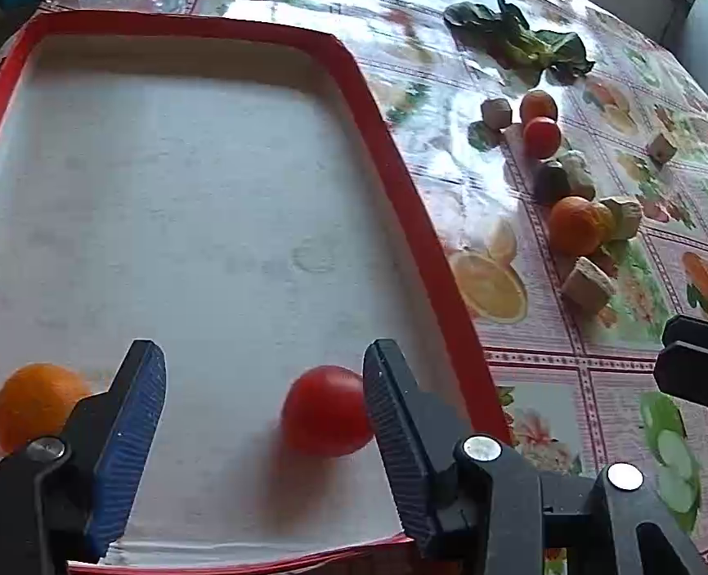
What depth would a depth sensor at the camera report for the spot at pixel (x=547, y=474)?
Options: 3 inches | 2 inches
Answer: 3 inches
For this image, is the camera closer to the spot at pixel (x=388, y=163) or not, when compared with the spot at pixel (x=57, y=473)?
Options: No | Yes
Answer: No
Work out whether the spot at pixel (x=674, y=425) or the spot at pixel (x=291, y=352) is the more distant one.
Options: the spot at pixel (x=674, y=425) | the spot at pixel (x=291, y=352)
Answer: the spot at pixel (x=674, y=425)
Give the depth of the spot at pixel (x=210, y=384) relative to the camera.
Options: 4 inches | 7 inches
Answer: 7 inches
